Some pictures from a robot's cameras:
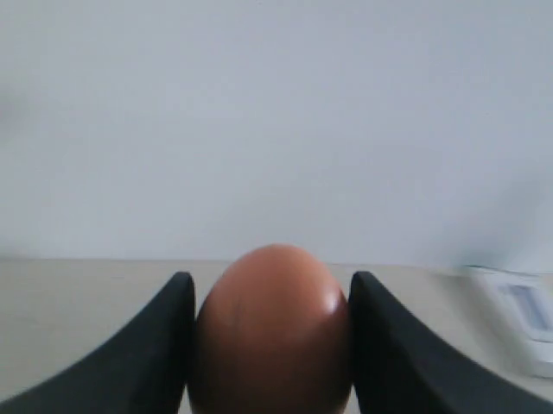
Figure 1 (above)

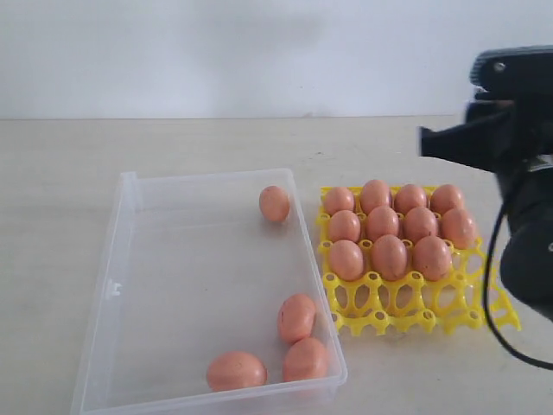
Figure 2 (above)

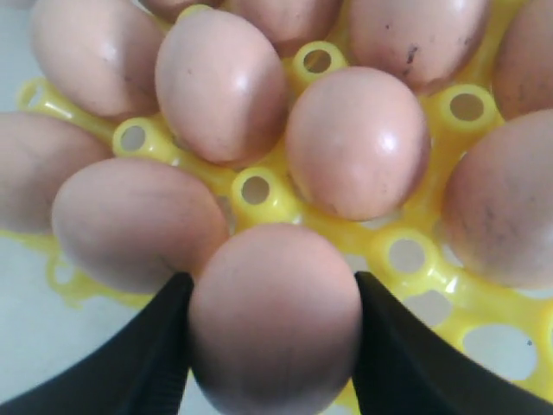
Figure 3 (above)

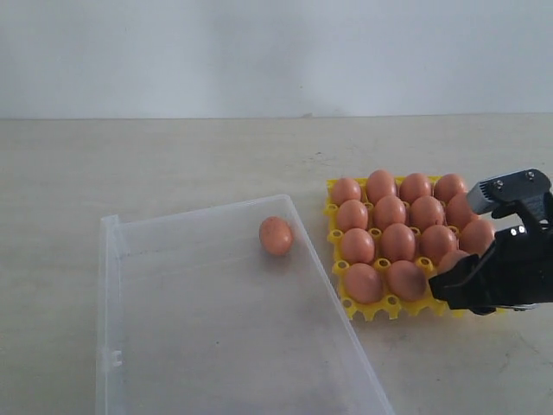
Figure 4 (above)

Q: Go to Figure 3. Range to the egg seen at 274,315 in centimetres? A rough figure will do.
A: ~9 cm
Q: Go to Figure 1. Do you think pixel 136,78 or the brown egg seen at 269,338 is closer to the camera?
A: the brown egg seen at 269,338
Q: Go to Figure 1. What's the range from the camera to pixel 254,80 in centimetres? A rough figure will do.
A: ~45 cm
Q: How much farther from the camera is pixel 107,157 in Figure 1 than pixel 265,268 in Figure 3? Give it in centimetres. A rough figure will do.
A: 36 cm
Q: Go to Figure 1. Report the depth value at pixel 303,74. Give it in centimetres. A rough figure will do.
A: ~46 cm
